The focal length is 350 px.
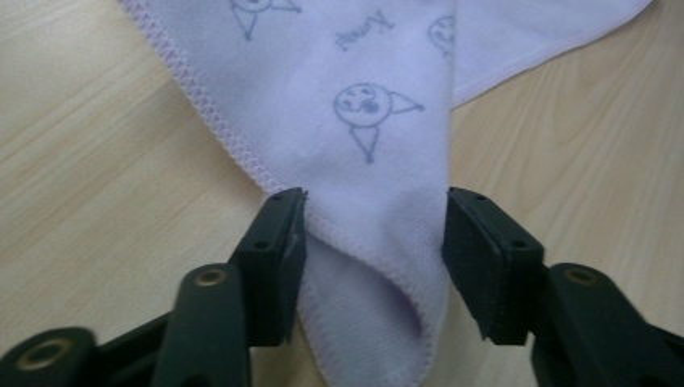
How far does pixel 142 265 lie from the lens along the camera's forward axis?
0.107 metres

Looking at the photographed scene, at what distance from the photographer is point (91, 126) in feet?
0.411

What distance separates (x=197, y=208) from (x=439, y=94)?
9.7 centimetres

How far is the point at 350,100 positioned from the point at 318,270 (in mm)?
63

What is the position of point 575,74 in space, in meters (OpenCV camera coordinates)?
(0.117, -0.060, 0.175)

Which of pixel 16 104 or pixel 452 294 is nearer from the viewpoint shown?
pixel 452 294

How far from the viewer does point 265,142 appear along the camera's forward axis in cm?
11.2

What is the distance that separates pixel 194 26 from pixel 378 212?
86 mm

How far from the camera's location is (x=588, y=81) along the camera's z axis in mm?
174

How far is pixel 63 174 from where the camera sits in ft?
0.381

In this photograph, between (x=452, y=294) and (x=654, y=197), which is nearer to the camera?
(x=452, y=294)

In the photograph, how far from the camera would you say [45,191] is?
113mm

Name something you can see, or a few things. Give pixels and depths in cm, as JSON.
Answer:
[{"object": "towel", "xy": [339, 97], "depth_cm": 12.6}]

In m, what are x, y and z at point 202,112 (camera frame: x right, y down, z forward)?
(-0.043, -0.025, 0.108)

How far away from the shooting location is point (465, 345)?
11.0 cm

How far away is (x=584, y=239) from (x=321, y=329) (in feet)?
0.359

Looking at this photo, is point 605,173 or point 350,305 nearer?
point 350,305

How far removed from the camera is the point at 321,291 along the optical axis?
3.67 inches
